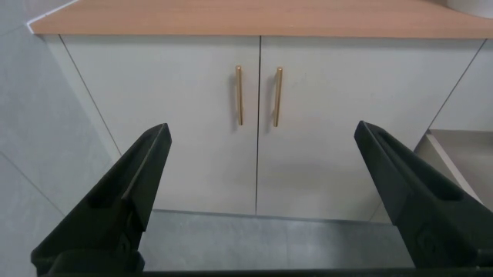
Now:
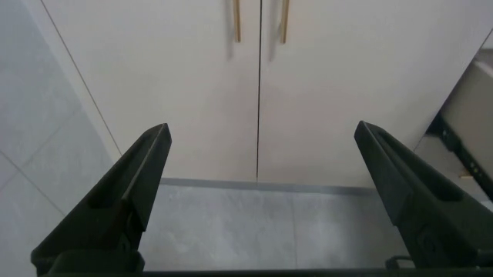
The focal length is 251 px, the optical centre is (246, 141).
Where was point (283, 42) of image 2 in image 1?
[275, 126]
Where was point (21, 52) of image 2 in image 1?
[71, 132]
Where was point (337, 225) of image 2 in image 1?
[325, 251]
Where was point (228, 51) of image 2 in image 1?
[232, 126]
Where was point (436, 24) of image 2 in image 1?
[394, 112]
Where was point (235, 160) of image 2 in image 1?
[237, 198]
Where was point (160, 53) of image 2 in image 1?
[178, 126]
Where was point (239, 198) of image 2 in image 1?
[240, 225]
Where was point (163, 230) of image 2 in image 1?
[175, 255]
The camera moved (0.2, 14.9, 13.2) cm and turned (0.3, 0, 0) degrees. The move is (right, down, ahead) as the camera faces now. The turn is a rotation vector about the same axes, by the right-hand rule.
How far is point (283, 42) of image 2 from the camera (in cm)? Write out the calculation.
Same point in image 1: (275, 126)
Lens distortion: small
Without the rotation = (275, 126) rotated by (-0.3, 0, 0) degrees = (275, 127)
Shift in y = 127 - 42 = 85 px
Pixels from centre = 127 - 141 = -14 px
Depth = (focal length * move down - pixels from centre * move ahead) / shift = (251 * 14.9 - (-14) * 13.2) / 85 = (3739.9 - (-184.8)) / 85 = 3924.7 / 85 = 46.2 cm
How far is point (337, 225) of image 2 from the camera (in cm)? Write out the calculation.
Same point in image 1: (325, 251)
Lens distortion: small
Without the rotation = (325, 251) rotated by (-0.3, 0, 0) degrees = (325, 253)
Shift in y = 253 - 225 = 28 px
Pixels from centre = 253 - 141 = 112 px
Depth = (focal length * move down - pixels from centre * move ahead) / shift = (251 * 14.9 - 112 * 13.2) / 28 = (3739.9 - 1478.4) / 28 = 2261.5 / 28 = 80.8 cm
